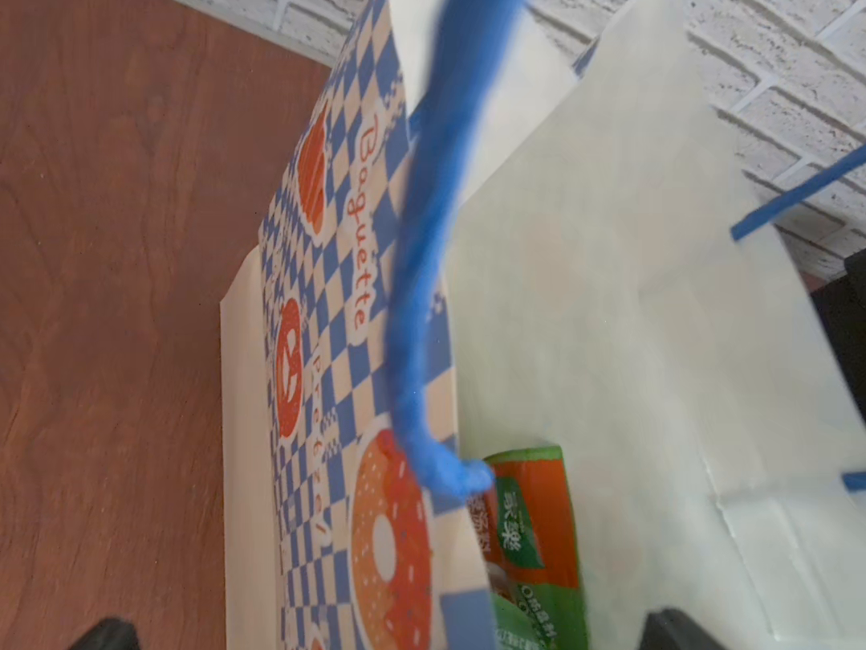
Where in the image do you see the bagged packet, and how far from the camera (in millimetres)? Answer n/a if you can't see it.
(541,578), 268 mm
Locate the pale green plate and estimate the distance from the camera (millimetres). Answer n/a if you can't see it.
n/a
